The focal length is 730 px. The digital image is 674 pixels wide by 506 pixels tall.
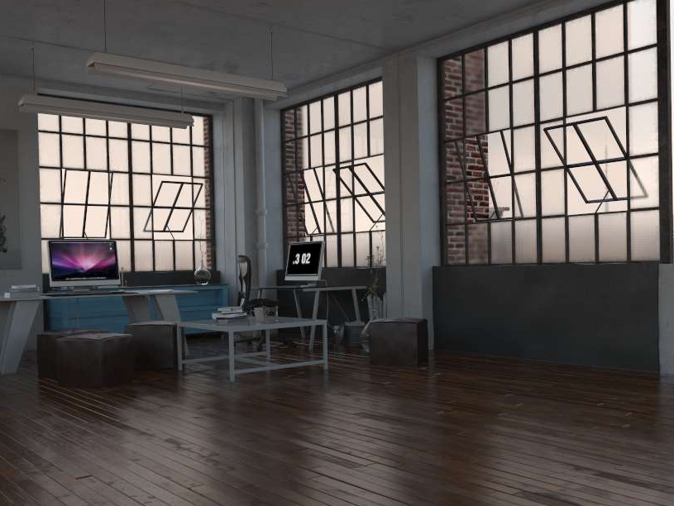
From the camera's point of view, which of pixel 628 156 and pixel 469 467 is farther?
pixel 628 156

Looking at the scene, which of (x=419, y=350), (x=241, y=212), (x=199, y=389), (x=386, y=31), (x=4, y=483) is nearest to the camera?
(x=4, y=483)

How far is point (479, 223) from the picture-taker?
765 centimetres

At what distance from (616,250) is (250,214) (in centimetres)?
520

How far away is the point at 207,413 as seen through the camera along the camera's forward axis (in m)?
4.65

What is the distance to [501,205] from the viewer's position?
24.8 feet

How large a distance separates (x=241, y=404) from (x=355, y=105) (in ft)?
17.2

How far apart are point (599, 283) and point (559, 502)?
155 inches

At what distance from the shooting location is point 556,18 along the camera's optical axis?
6.86 metres

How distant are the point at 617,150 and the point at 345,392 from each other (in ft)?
10.5

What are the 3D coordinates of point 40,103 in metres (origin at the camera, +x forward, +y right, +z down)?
(7.39, -2.97, -1.49)

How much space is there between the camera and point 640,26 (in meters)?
6.27

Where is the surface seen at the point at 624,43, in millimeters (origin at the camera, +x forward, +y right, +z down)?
(6362, 2465, -1793)

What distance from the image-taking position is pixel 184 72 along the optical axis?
641 cm

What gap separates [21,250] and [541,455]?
7154mm

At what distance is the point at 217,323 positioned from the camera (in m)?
6.40

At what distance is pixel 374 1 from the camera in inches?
258

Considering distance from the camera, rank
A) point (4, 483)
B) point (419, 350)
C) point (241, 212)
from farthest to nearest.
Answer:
point (241, 212)
point (419, 350)
point (4, 483)

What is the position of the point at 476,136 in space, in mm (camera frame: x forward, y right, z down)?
(7462, 1412, -1172)

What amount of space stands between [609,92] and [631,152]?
0.59 metres

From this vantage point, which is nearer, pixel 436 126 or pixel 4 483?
pixel 4 483

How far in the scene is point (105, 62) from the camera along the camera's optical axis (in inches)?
235

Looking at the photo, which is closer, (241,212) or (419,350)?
(419,350)
